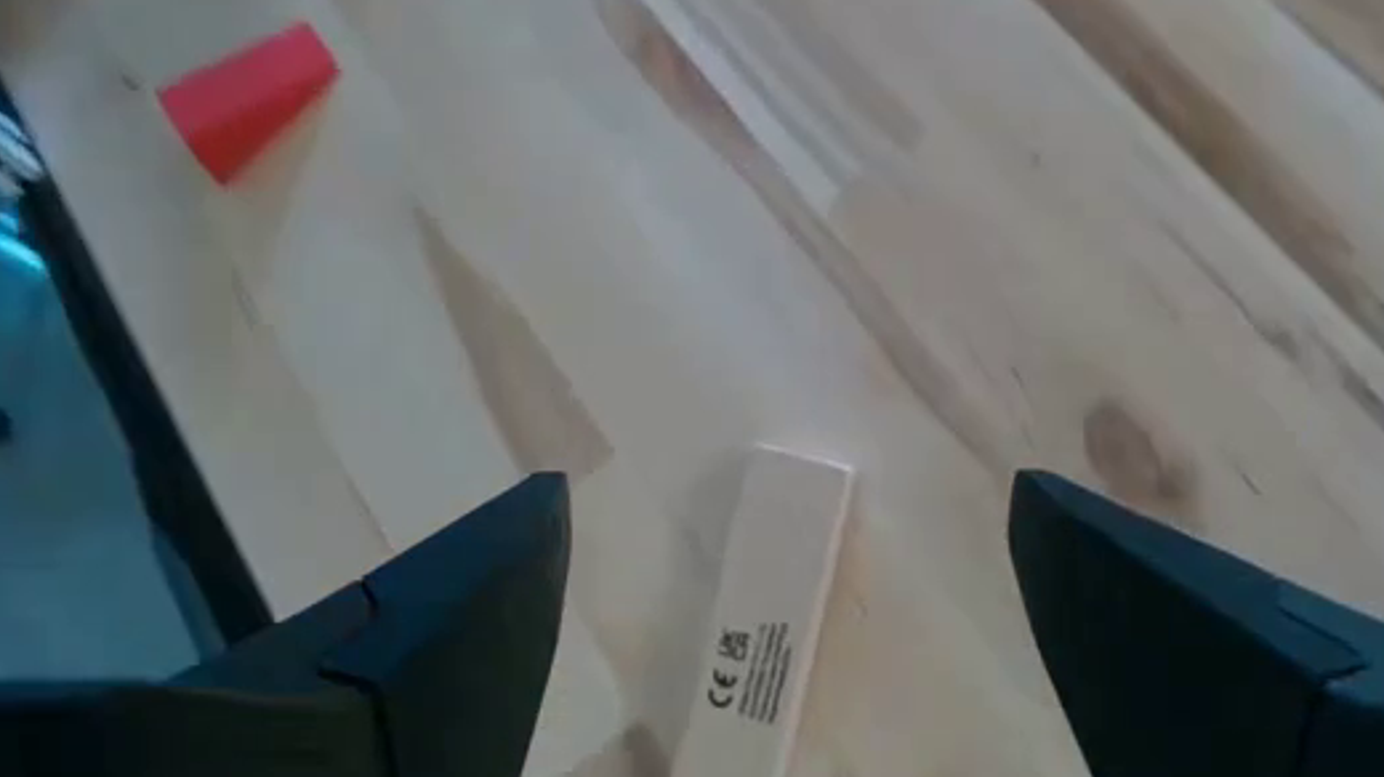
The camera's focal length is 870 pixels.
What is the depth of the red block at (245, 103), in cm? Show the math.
Real size: about 6.0 cm
Edge pixels: (186, 143), (325, 50)
Apparent size = sqrt((325 - 186)^2 + (143 - 50)^2) = 167 px
Depth = focal length * real size / apparent size = 870 * 6.0 / 167 = 31.3 cm
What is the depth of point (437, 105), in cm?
30.7
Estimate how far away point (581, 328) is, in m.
0.28
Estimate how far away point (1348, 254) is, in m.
0.22
